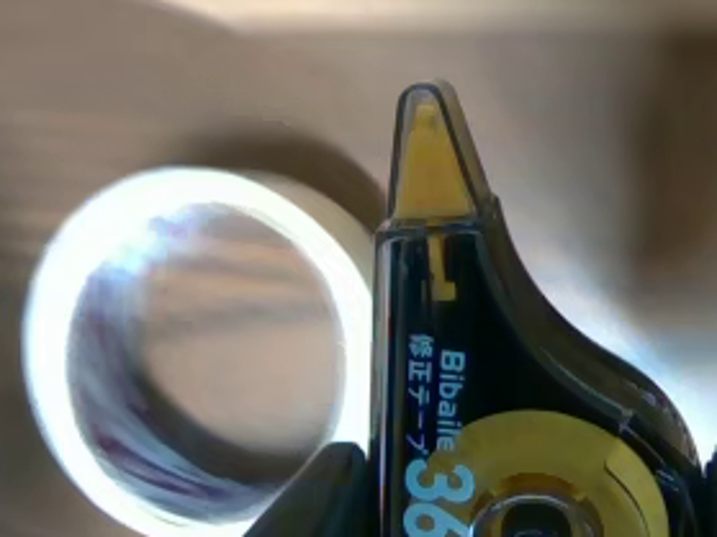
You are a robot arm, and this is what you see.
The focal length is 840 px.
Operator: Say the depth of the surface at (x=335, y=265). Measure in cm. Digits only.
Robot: 19
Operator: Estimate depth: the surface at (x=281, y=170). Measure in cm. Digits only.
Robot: 23
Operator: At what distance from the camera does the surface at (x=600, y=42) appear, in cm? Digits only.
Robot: 19
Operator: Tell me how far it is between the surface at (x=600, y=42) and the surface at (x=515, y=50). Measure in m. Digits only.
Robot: 0.02
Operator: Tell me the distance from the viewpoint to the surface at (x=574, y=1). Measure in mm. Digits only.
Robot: 191
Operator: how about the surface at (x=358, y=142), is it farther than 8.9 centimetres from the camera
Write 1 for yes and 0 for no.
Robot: 1
